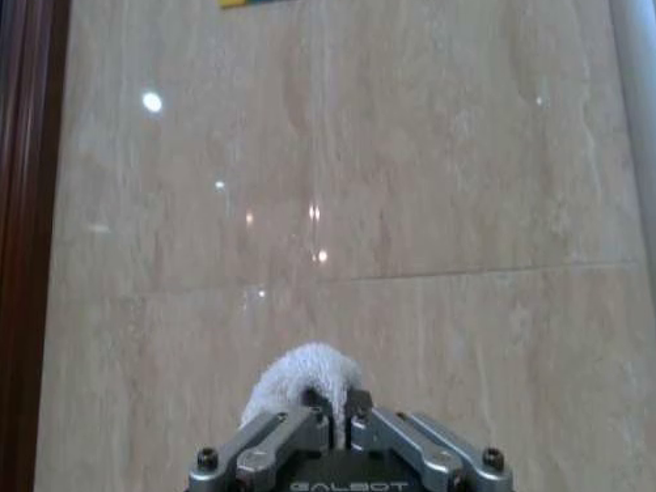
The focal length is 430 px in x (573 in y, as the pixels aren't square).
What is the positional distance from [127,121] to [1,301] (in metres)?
0.162

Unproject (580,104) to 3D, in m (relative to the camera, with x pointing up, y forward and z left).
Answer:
(0.081, 0.327, -0.191)

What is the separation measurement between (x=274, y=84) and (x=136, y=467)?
26.4 cm

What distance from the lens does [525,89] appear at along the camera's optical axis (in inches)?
13.24

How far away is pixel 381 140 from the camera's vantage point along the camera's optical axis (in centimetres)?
34.6

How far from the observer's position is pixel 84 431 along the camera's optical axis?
338mm

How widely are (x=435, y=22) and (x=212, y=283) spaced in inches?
9.72

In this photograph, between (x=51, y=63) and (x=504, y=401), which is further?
(x=51, y=63)

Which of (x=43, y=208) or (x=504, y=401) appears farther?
(x=43, y=208)

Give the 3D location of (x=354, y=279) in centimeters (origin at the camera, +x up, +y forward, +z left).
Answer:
(-1.9, 32.7, -2.0)

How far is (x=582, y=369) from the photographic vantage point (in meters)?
0.288

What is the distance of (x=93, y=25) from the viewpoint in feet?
1.355

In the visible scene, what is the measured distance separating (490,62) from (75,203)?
37.3 cm

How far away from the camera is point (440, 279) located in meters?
0.317

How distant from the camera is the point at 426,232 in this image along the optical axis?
325 mm

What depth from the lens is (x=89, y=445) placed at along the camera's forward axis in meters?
0.334

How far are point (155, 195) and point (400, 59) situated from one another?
22.9 centimetres

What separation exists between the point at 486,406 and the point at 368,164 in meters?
0.162

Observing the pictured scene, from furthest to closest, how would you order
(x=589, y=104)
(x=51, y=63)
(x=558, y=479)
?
(x=51, y=63), (x=589, y=104), (x=558, y=479)

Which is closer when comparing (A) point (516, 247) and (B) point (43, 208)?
(A) point (516, 247)

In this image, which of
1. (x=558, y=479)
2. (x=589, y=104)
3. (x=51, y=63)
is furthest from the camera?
(x=51, y=63)

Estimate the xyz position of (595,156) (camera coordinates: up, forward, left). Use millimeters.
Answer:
(49, 316, -196)

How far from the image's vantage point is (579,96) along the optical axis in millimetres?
328
